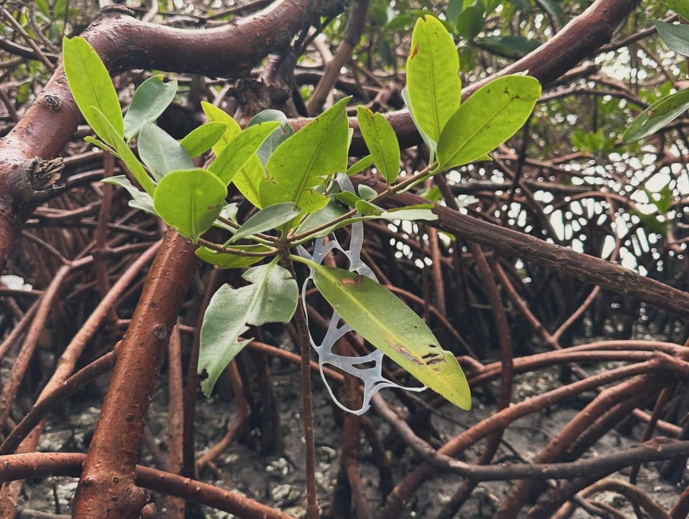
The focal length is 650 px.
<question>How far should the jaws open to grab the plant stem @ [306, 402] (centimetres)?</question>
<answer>0.7cm.</answer>
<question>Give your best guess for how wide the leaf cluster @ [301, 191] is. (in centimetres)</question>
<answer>25.0cm.</answer>
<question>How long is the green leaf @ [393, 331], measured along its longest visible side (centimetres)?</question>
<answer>13.3cm.</answer>
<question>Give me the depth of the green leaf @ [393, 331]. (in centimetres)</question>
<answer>41.3cm.</answer>
